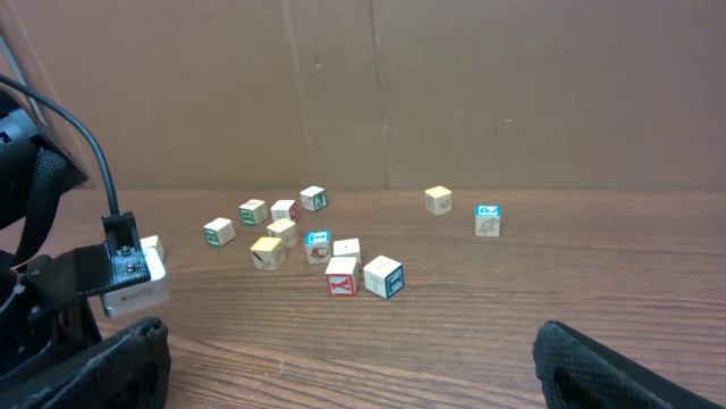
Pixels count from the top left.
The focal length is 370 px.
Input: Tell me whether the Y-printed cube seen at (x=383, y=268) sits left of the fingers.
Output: nope
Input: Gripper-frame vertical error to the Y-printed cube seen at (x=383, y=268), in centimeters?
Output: 15 cm down
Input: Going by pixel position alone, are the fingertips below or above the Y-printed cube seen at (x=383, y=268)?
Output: below
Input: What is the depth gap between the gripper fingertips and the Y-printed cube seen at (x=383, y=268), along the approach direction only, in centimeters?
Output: about 25 cm
